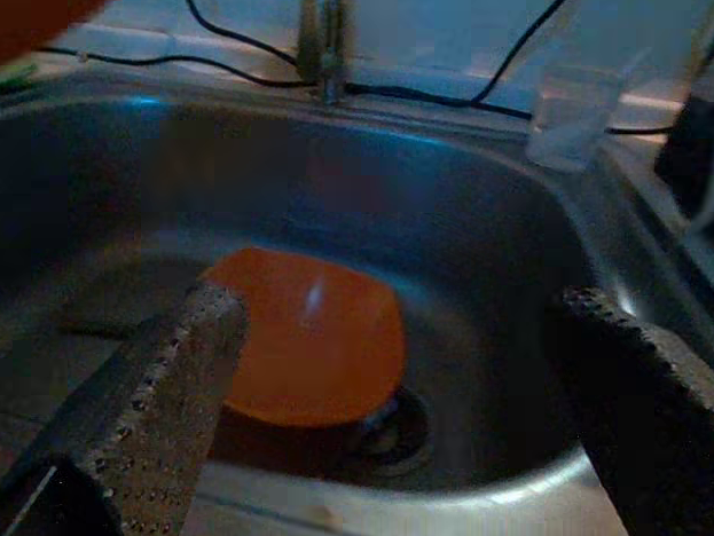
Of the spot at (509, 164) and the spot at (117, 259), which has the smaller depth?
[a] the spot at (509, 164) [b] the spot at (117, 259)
[a] the spot at (509, 164)
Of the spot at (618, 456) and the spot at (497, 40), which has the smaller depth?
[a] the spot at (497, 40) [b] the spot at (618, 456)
[b] the spot at (618, 456)
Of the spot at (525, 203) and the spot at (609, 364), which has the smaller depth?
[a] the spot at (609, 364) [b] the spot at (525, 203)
[a] the spot at (609, 364)
